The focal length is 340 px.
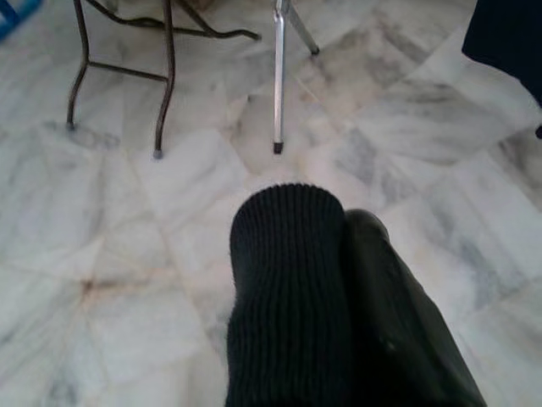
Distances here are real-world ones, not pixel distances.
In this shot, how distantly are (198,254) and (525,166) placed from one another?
0.827 m

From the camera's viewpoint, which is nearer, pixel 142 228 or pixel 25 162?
pixel 142 228

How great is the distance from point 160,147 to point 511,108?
38.62 inches

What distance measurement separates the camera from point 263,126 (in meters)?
1.022

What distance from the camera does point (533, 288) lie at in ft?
2.239

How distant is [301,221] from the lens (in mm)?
70

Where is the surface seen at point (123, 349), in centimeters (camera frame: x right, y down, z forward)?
(-33.6, 34.3, 77.5)

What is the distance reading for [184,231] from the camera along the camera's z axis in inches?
34.85

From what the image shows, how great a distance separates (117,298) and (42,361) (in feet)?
0.689

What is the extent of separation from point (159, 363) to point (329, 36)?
1136mm

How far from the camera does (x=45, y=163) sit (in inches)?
44.18

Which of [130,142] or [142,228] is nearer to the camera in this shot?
[142,228]

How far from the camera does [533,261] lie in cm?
71.0

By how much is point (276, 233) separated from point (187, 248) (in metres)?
0.825

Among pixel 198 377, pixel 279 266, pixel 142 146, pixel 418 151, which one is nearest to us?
pixel 279 266

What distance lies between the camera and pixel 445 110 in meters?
0.943

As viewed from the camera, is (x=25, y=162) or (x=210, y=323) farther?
(x=25, y=162)

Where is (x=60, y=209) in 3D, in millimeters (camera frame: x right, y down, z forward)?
(-619, 32, 1003)

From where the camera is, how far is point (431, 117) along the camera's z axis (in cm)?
93.9

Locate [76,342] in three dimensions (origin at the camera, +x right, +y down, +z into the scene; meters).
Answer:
(-0.457, 0.337, 0.802)

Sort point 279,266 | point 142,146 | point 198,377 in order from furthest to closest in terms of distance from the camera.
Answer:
point 142,146 → point 198,377 → point 279,266

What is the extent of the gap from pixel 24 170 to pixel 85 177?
0.256m

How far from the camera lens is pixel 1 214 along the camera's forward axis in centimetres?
104.3
